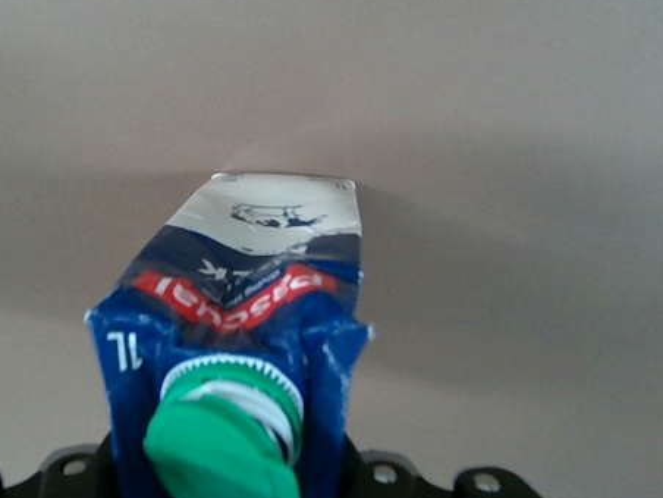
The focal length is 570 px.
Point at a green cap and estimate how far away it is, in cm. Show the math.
Pixel: (216, 453)
Edge pixels: (144, 448), (298, 450)
Size in pixels = √((298 - 144)² + (450 - 448)²) = 154 px
Physical size ≈ 3.3 cm
Distance from the camera = focal length · physical size / size in pixels = 570 · 3.3 / 154 = 12.2 cm
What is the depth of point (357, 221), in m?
0.229
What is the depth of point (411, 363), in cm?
31.7
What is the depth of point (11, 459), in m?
0.358
